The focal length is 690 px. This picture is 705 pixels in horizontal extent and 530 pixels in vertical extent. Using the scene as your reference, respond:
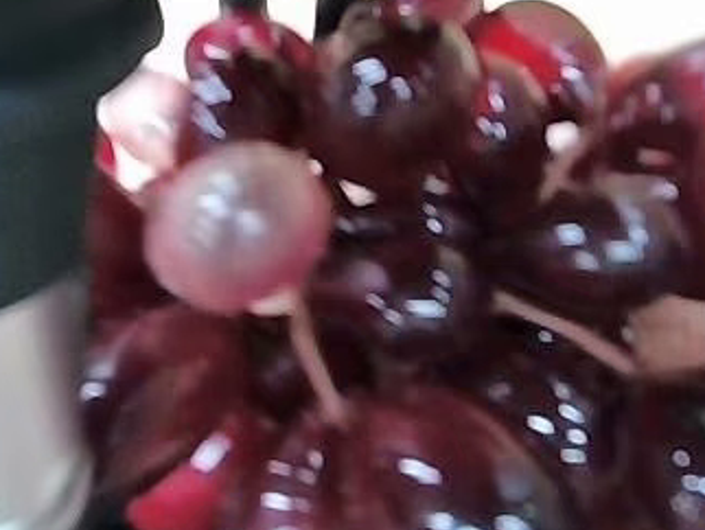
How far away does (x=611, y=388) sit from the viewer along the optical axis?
93 millimetres

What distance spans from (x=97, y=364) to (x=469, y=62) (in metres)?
0.06

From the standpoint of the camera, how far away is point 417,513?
77 mm

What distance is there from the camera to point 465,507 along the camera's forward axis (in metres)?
0.08

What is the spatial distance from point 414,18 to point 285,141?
26mm

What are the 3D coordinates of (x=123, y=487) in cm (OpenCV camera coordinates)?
(-2.8, 2.7, 8.4)

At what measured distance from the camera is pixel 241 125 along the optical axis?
4.12 inches

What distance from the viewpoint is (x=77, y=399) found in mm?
72

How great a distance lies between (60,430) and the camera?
0.07m

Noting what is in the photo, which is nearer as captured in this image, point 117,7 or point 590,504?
point 117,7

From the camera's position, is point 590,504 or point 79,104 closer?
point 79,104

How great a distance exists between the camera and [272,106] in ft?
0.35

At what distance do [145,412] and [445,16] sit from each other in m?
0.08

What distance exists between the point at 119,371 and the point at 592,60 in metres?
0.09

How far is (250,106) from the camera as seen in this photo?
0.344 feet

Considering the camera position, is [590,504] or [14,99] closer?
[14,99]

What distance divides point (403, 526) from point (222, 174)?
0.143ft

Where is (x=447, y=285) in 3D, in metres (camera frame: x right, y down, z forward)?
(0.012, 0.002, 0.091)

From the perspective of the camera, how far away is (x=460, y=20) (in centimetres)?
12.2

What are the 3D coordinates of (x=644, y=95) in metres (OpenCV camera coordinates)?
(0.043, -0.026, 0.110)
